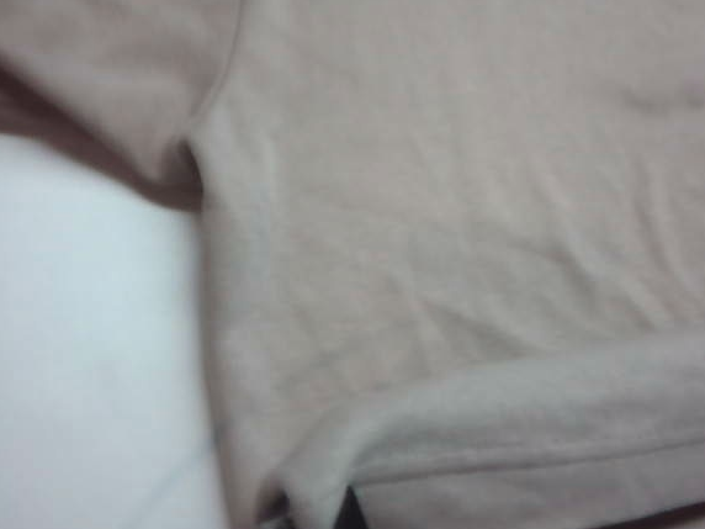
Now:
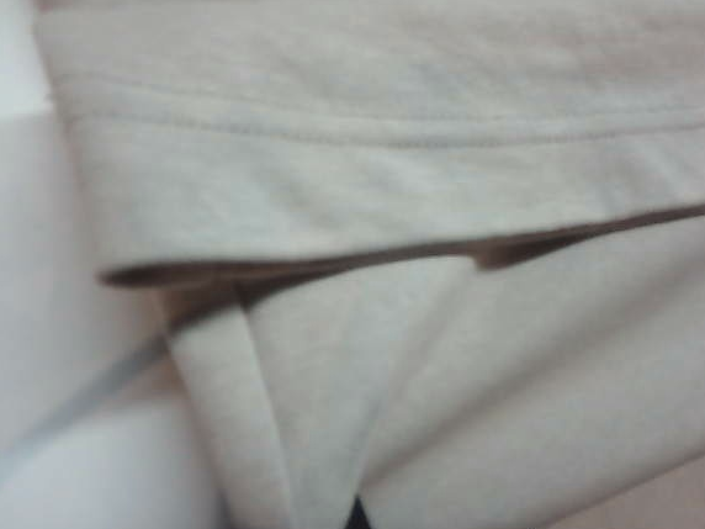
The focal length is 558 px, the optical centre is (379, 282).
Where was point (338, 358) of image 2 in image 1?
out of view
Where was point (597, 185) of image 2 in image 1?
out of view
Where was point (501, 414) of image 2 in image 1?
out of view
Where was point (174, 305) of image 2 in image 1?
out of view
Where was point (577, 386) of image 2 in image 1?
out of view
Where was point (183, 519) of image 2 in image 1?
out of view
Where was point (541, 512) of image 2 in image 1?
out of view
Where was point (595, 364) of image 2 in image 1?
out of view
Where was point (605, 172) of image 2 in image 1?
out of view
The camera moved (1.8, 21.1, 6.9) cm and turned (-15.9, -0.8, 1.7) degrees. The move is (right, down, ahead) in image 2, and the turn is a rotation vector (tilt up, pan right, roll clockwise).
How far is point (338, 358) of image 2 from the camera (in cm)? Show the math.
Match in image 1: out of view, so can't triangulate
Estimated depth ≈ 10.3 cm
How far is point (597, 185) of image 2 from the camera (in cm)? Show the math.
Match in image 1: out of view, so can't triangulate
Estimated depth ≈ 12.8 cm
